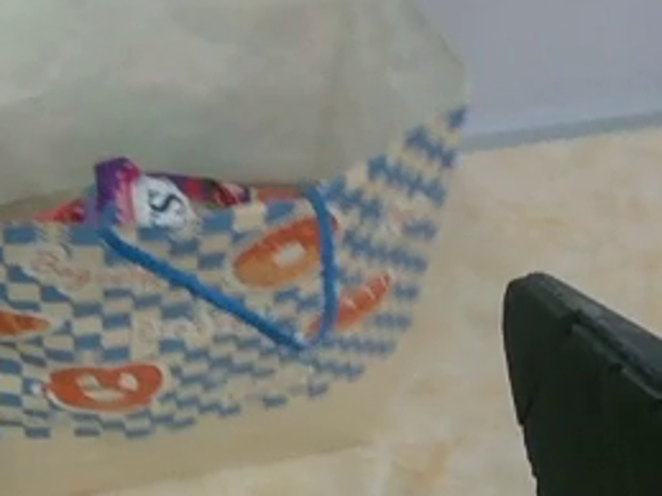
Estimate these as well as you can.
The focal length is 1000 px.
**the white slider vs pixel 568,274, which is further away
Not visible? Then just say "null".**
null

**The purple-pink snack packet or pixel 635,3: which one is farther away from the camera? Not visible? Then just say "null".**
Pixel 635,3 is farther.

